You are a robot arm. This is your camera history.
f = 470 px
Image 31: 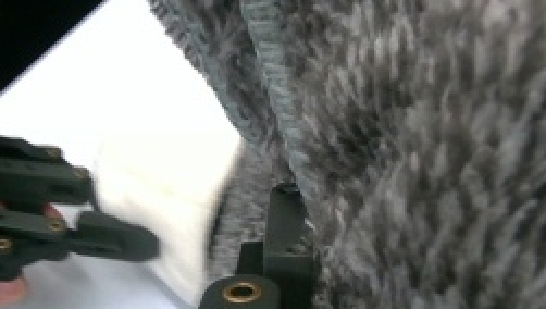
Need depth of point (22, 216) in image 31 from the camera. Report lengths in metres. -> 0.218 m
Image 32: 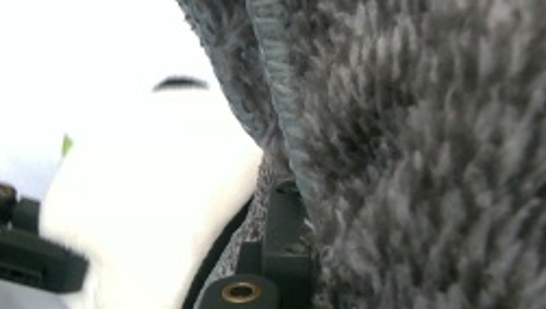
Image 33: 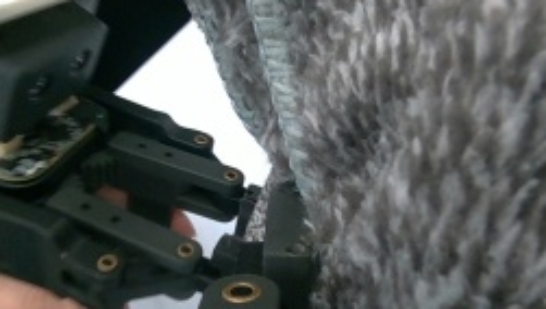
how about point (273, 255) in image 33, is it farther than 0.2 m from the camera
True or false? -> false
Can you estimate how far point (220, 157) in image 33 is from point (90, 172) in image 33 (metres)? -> 0.174 m
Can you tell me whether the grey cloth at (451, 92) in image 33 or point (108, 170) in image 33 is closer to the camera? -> the grey cloth at (451, 92) in image 33
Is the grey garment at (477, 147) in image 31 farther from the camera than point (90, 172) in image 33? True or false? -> false
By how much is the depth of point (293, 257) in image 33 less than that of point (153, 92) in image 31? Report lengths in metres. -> 0.303 m
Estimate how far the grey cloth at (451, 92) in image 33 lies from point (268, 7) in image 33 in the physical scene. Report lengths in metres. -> 0.036 m
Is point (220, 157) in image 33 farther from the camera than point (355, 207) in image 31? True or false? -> true
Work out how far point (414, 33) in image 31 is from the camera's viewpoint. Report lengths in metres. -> 0.061 m
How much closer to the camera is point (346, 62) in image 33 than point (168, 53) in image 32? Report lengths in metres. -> 0.296 m
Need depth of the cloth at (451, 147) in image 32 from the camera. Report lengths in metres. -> 0.058 m
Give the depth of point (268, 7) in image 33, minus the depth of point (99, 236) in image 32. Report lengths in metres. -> -0.123 m
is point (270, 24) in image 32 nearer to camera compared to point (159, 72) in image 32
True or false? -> true
